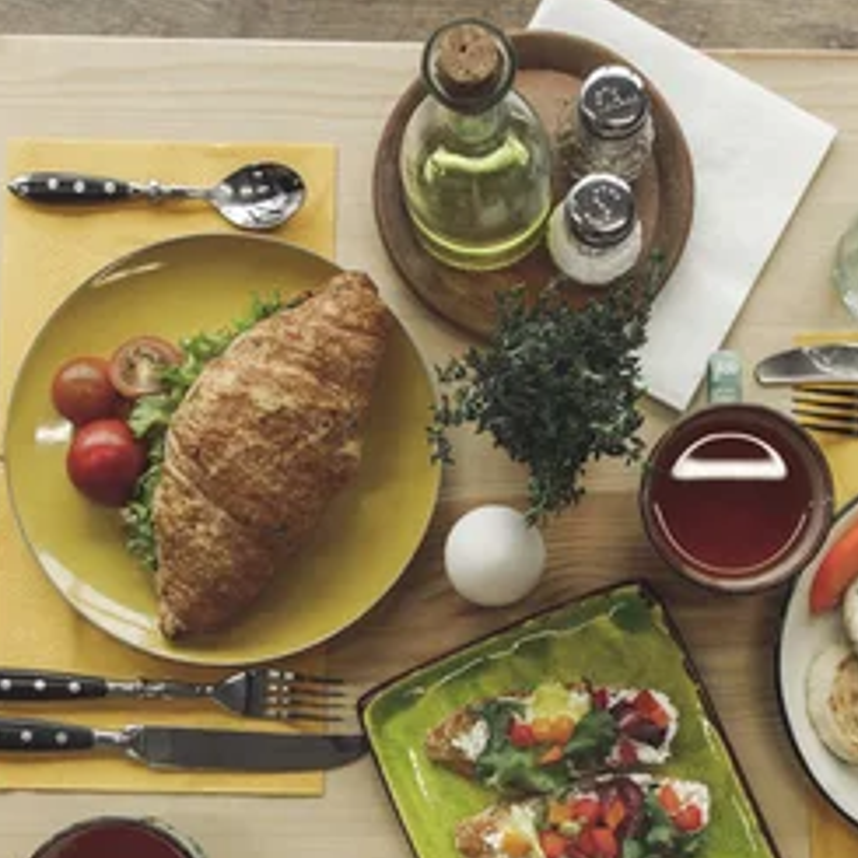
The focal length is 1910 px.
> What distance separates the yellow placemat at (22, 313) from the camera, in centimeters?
101.5 cm
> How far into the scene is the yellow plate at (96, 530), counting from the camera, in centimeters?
100.5 cm
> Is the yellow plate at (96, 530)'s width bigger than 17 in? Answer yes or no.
no
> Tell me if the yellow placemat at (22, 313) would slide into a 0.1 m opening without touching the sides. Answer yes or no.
no
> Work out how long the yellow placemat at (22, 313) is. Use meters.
0.343 m
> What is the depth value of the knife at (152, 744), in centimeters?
100.1 cm
